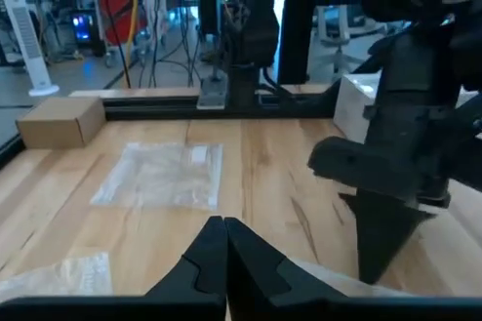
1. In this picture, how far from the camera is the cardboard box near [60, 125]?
49.5 centimeters or so.
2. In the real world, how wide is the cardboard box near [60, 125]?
It measures about 14.1 centimeters.
